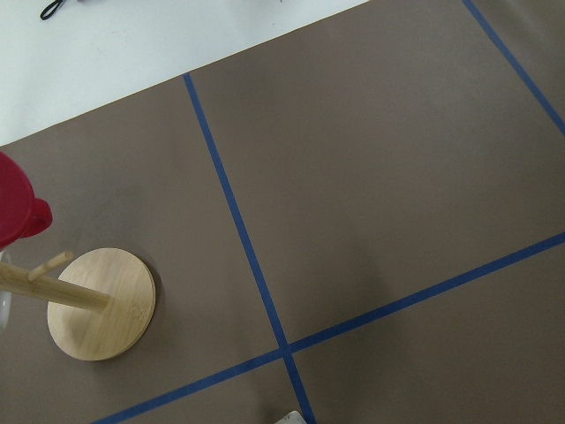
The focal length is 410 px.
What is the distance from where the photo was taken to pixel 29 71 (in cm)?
76.6

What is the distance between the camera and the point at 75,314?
18.49 inches

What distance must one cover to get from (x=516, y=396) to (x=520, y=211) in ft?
0.64

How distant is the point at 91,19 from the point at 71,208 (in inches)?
18.15

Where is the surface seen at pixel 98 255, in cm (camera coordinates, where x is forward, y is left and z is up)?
(49.1, 22.1, -4.9)

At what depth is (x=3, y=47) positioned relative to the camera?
0.80 metres

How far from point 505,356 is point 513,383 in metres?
0.03

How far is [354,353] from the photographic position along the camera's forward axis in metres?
0.43

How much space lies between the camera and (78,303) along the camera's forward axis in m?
0.42

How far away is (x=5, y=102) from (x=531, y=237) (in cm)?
86.4

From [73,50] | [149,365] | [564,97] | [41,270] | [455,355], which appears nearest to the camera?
[41,270]

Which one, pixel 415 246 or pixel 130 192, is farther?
pixel 130 192

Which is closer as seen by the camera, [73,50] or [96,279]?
[96,279]

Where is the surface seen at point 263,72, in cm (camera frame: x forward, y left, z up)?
(56.7, 2.7, 19.5)

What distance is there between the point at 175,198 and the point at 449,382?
1.223 ft

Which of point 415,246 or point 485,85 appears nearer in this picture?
point 415,246

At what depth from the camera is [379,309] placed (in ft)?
1.45

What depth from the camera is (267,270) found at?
473 mm

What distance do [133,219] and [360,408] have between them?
34.2cm

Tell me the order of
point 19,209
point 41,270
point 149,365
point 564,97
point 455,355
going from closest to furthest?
1. point 19,209
2. point 41,270
3. point 455,355
4. point 149,365
5. point 564,97

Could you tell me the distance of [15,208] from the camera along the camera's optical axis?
0.777 feet

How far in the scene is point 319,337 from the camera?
441 millimetres

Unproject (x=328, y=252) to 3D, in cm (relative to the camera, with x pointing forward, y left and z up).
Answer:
(47.1, -5.3, -4.3)
